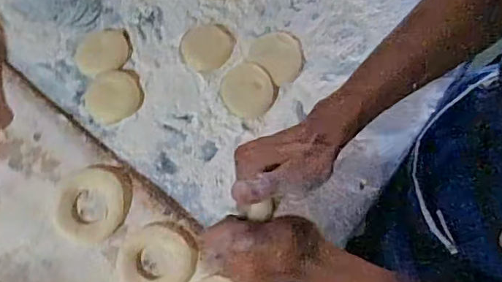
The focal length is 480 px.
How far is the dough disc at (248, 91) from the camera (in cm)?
58.6
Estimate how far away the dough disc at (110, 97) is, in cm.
58.9
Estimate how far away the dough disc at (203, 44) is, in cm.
60.2
